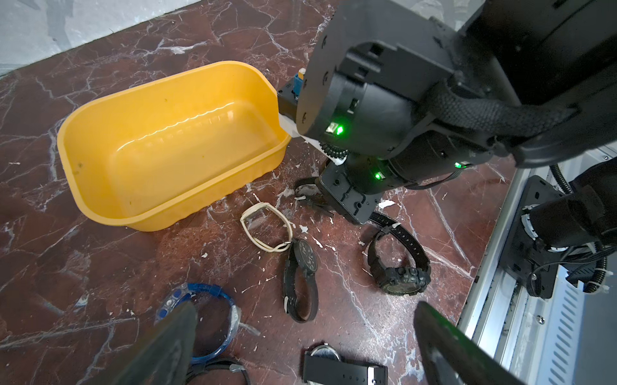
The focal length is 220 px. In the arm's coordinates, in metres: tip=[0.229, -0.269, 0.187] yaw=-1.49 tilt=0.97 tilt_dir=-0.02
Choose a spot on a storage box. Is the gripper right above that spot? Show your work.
Storage box: at (149, 100)
Where the gripper would land: (285, 314)
Gap right in the image ≈ -0.192 m
Gap up in the image ≈ 0.233 m
Image right, in the arm's axes = (cos(yaw), sin(yaw)) = (cos(-1.49), sin(-1.49)) = (0.081, -0.997)
Image up, in the arm's axes = (-sin(yaw), cos(yaw)) = (0.997, 0.081)
Move = gap right × image right + gap up × image up = -0.192 × (0.081, -0.997) + 0.233 × (0.997, 0.081) = (0.217, 0.210) m
Target = tip + move = (0.229, -0.269) + (0.217, 0.210) = (0.446, -0.059) m
Distance to move = √(0.217² + 0.210²) = 0.302 m
Lined up (within 0.02 m)? 0.302 ≥ 0.02, so no
